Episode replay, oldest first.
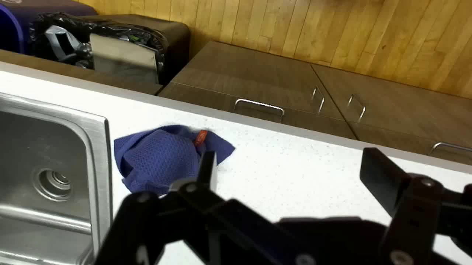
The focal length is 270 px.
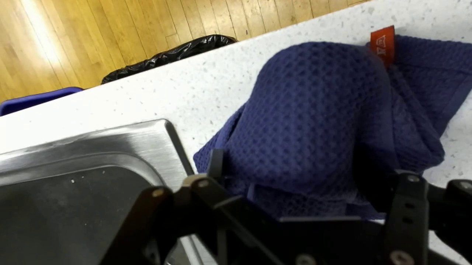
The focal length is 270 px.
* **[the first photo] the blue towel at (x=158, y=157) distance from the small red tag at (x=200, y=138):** 0.077 m
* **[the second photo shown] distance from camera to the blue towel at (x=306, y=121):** 0.125 m
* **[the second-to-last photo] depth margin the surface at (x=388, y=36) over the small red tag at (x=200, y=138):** 0.645 m
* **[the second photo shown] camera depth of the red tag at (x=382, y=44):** 0.163 m
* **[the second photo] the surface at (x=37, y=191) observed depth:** 0.306 m
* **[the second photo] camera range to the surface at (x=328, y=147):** 0.123 m
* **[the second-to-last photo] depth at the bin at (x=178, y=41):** 0.937 m
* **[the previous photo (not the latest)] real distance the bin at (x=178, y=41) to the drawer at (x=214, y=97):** 0.461 m
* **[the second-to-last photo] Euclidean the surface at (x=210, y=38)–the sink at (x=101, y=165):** 0.802 m
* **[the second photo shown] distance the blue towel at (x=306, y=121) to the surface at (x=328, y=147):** 0.015 m
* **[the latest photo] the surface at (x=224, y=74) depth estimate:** 0.200 m
